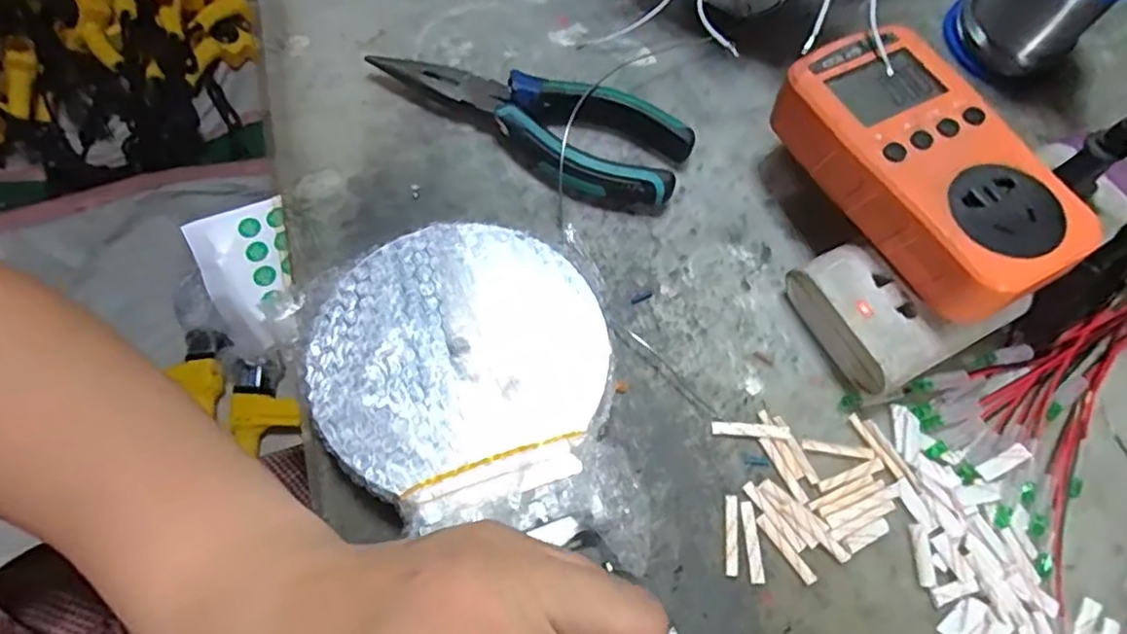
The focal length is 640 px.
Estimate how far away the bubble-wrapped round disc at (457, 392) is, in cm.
25.9
